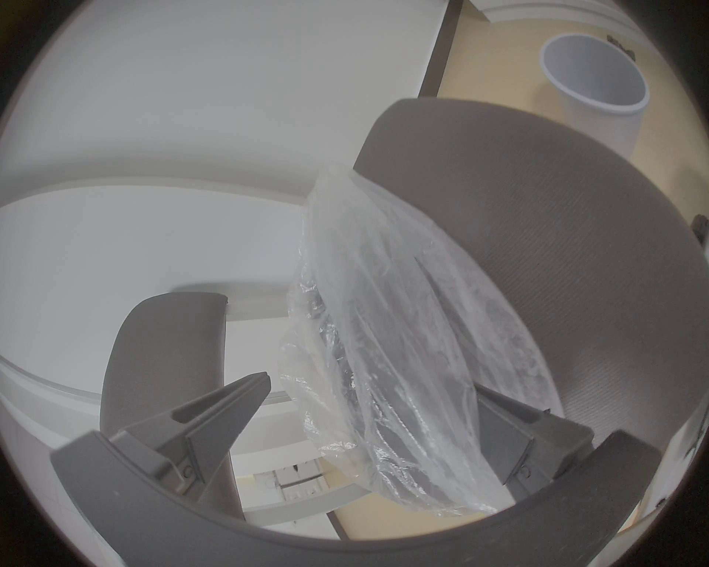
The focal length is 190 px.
(1) Between the spot at [369, 117] and the spot at [422, 117], which is further from where the shot was taken? Answer in a sentence.
Solution: Ranking the spot at [422, 117] and the spot at [369, 117] by depth, the farther comes out as the spot at [369, 117].
(2) Along the viewing direction, how far away is the spot at [297, 222]? Use centimetres. Roughly is fine. Answer in a sentence.
Solution: From where the picture was taken, the spot at [297, 222] is about 34 cm away.
(3) what is distance of the spot at [398, 168] to the camera
Use centimetres. Roughly is fine. Answer in a sentence.
Solution: The estimated depth of the spot at [398, 168] from the camera is 16 cm.
(4) Which sits in front relative to the camera, the spot at [348, 124] or the spot at [471, 123]? Answer in a sentence.
Solution: Depth-wise, of the spot at [348, 124] and the spot at [471, 123], the nearer is the spot at [471, 123].
(5) Estimate the true distance between the spot at [348, 124] and the spot at [398, 168]. Use centimetres. Roughly is fine. Answer in a sentence.
Solution: The vector from the spot at [348, 124] to the spot at [398, 168] has a length of 54 cm.
(6) Between the spot at [471, 123] and the spot at [422, 117], how far is it? Use centimetres. Roughly is fine. Answer in a sentence.
Solution: Taking depth into account, the spot at [422, 117] and the spot at [471, 123] are 6 cm apart.
(7) Estimate the camera's range to the spot at [279, 286]. Use centimetres. Roughly is fine. Answer in a sentence.
Solution: Measured from the camera, the spot at [279, 286] is 39 cm away.
